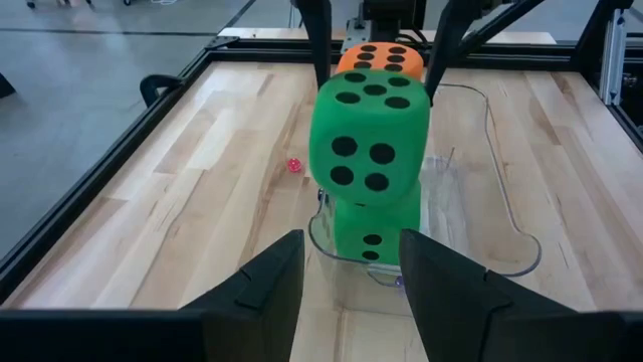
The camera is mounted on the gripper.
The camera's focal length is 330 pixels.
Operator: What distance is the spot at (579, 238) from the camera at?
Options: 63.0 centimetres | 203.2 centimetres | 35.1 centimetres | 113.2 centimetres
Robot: 35.1 centimetres
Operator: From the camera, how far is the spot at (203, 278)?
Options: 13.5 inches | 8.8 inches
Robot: 13.5 inches
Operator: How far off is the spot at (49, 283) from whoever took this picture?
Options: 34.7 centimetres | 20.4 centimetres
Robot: 34.7 centimetres
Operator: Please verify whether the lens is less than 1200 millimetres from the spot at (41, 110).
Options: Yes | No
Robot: No
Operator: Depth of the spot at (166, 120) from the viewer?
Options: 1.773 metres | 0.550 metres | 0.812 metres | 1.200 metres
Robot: 0.550 metres
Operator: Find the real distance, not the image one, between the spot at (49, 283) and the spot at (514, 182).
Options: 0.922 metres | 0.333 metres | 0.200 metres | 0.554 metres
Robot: 0.554 metres
